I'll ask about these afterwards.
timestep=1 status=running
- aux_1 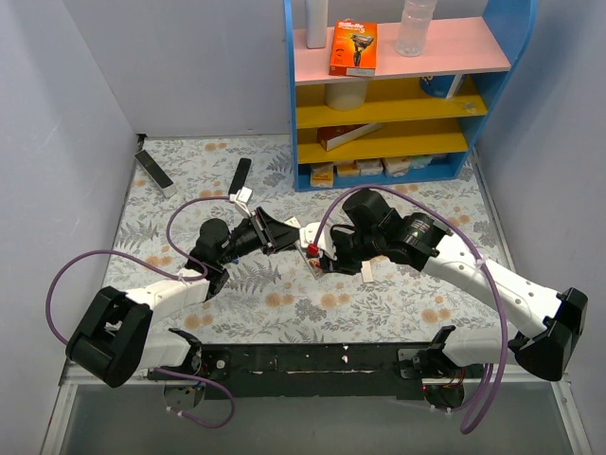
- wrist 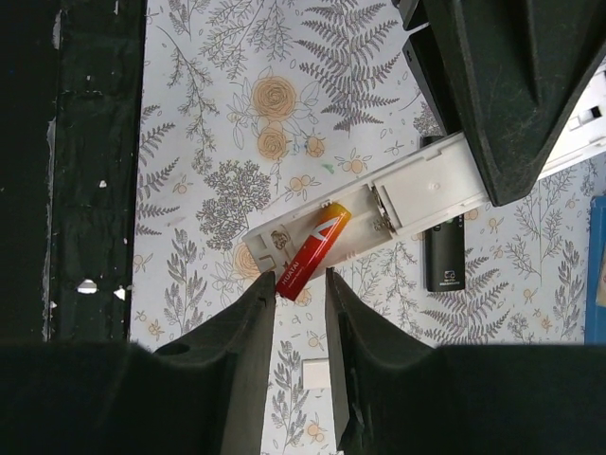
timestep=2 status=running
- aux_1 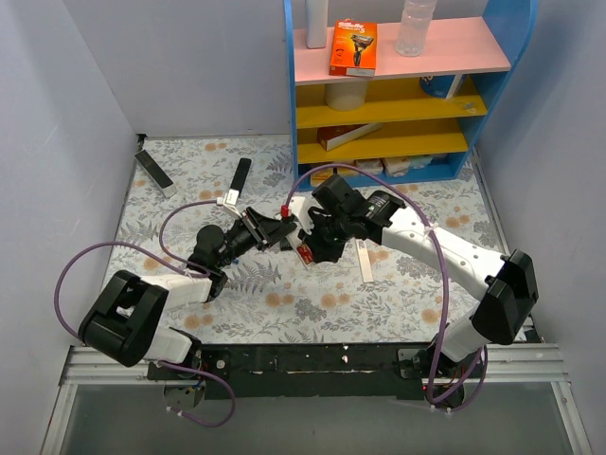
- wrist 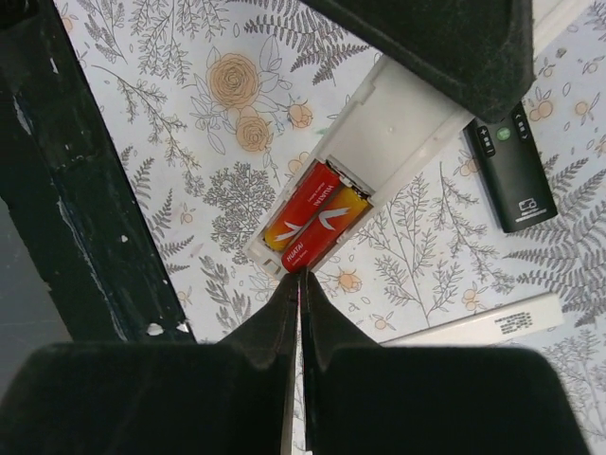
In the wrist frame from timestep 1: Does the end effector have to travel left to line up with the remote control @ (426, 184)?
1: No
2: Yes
1

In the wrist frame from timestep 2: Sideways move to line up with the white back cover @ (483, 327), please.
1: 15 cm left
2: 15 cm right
2

